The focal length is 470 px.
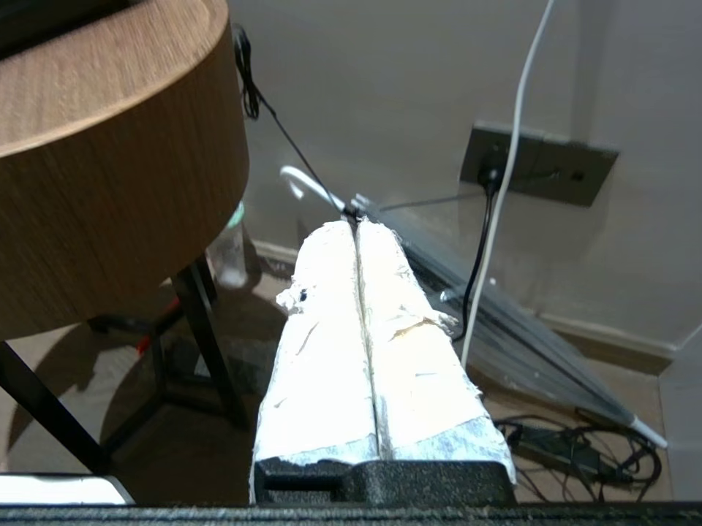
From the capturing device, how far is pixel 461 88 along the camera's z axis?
57.7 cm

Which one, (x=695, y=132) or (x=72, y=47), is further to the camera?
(x=695, y=132)

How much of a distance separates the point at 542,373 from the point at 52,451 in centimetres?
77.1

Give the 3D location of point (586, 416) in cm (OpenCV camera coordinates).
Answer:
(37.0, 24.4, 77.2)

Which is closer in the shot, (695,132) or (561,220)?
(695,132)

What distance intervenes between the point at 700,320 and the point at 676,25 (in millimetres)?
460

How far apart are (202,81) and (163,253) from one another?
0.438ft

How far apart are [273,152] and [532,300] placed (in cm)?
49.3

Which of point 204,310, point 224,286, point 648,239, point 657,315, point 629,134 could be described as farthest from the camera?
point 224,286

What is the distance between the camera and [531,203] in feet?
2.18

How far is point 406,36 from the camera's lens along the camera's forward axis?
21.59 inches

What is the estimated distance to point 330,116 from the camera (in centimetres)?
65.5

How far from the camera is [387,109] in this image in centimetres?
62.4

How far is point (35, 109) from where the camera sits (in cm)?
28.1

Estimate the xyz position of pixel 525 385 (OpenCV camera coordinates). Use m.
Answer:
(0.262, 0.187, 0.735)

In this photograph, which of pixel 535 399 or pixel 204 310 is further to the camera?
pixel 535 399

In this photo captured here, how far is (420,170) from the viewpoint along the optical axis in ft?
2.22

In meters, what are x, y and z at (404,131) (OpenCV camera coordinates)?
(0.069, -0.177, 0.641)

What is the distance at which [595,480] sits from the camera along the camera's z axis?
71.0cm

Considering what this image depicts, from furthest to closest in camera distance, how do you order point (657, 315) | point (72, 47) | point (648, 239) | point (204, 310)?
point (657, 315)
point (648, 239)
point (204, 310)
point (72, 47)

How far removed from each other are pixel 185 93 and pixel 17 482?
0.42 metres

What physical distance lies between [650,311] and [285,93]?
2.095 feet

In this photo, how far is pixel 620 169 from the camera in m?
0.59
